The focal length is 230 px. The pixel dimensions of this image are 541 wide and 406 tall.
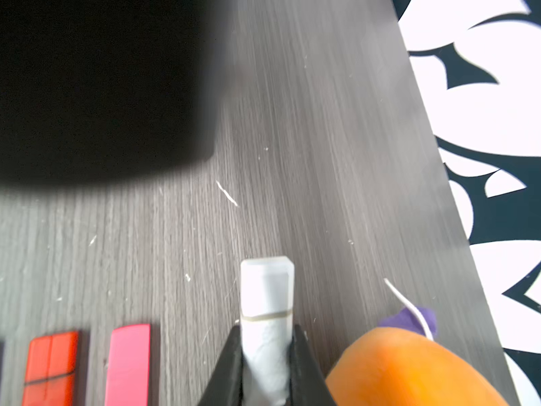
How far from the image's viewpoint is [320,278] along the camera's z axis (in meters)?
0.19

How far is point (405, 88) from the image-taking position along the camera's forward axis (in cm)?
36.6

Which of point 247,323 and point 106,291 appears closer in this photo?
point 247,323

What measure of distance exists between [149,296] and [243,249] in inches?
2.54

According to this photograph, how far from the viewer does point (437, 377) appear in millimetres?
108

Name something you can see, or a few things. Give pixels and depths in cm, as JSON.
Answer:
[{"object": "white usb drive", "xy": [266, 291], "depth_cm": 7.5}, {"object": "orange plush toy", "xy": [412, 369], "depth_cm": 11.1}, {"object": "pink drive", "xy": [129, 362], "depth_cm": 11.5}]

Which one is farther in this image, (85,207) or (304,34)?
(304,34)

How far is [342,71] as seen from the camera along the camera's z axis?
0.29m

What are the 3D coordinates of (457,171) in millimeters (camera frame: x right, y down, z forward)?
(285, -45, 350)

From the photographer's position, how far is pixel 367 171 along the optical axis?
0.851 feet

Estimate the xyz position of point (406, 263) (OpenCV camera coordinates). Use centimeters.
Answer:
(14.7, 6.1, 24.7)

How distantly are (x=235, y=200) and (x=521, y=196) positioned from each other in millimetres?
364

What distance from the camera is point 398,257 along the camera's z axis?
0.24 metres

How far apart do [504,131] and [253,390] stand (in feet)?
1.38

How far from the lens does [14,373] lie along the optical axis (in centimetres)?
10.2

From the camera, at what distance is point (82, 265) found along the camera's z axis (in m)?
0.12

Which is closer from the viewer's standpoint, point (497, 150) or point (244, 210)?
point (244, 210)

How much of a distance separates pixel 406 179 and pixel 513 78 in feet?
0.61
